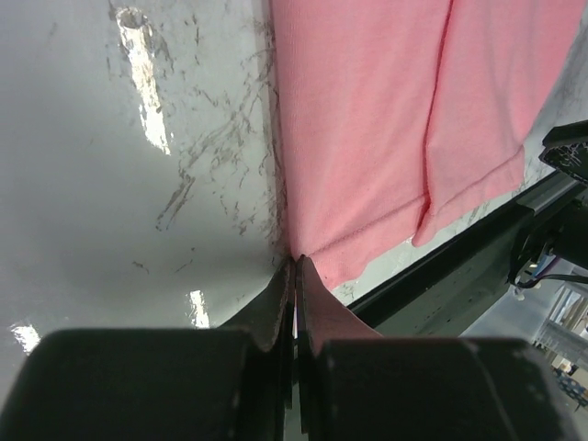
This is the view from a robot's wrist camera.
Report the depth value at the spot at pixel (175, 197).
10.5 cm
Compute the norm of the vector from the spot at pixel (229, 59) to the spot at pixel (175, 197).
4.1 cm
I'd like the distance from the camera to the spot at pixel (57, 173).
8.3 cm
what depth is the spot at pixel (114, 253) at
10.1 cm
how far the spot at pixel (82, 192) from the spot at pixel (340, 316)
7.0 cm
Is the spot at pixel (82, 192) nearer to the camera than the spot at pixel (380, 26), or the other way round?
the spot at pixel (82, 192)
